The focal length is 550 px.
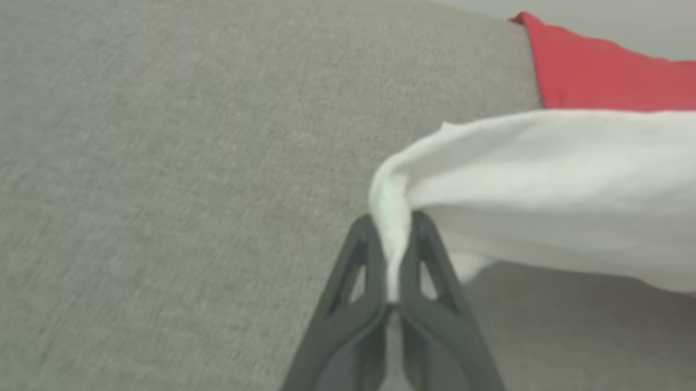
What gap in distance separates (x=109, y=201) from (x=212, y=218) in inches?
1.42

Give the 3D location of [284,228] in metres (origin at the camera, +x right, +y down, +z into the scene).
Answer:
(-0.023, 0.012, 0.204)

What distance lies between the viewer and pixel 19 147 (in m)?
0.218

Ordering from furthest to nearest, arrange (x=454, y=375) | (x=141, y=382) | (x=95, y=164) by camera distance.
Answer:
(x=95, y=164)
(x=141, y=382)
(x=454, y=375)

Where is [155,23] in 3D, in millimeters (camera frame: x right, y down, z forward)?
(-98, -88, 291)

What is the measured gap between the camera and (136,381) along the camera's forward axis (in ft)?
0.530

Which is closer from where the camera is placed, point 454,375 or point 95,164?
point 454,375

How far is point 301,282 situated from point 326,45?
159 millimetres

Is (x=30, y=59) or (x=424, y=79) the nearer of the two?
(x=30, y=59)

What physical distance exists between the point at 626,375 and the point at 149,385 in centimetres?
15.2

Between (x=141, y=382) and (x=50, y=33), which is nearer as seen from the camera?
(x=141, y=382)

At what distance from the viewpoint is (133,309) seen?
0.177m

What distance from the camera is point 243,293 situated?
0.184 metres

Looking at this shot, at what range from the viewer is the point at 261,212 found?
20.9 cm

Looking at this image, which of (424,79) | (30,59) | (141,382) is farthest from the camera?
(424,79)

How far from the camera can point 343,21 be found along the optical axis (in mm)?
328

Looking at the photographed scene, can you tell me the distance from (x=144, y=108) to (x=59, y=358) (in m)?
0.113

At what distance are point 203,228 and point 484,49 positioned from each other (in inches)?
8.52

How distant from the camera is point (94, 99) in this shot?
0.792 feet

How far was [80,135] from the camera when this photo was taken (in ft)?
0.741

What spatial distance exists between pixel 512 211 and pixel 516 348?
0.265 feet

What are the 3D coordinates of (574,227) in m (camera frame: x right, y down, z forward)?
(0.053, 0.008, 0.123)

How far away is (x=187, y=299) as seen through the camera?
0.593 ft
